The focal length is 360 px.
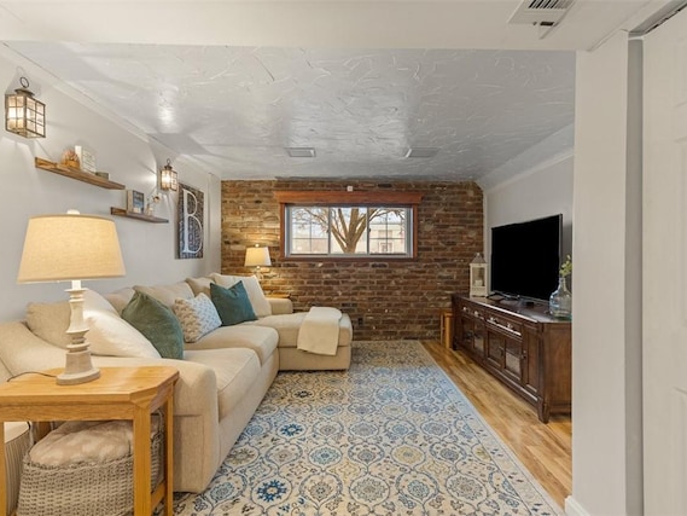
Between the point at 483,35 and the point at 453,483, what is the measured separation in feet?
6.72

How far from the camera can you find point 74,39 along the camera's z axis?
144 centimetres

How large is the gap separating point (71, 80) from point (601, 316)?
312cm

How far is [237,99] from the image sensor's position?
8.26ft

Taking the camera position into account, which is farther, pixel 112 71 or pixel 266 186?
pixel 266 186

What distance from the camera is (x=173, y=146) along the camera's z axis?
3647 mm

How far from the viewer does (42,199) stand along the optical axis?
214 centimetres

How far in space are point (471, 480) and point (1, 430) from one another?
2048 millimetres

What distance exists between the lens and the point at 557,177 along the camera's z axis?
344 cm

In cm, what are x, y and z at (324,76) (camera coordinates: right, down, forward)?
(-11, -109, 219)

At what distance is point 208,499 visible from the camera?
1748 millimetres

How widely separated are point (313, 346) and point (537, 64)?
2.80 m

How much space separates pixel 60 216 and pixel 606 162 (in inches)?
84.3

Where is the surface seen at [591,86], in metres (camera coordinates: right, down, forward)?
(1.02, -0.71, 1.47)

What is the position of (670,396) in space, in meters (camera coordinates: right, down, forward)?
(1.09, 0.46, 1.19)

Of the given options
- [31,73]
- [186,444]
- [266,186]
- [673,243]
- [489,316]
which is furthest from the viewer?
[266,186]

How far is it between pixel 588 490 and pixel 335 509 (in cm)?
109

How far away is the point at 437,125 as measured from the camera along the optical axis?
2962 millimetres

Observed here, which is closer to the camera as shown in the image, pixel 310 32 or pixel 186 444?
pixel 310 32

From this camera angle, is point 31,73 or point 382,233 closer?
point 31,73

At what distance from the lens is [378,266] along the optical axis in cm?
508

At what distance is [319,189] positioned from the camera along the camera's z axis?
5.03 metres

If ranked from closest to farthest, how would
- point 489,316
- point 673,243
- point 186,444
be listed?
1. point 673,243
2. point 186,444
3. point 489,316
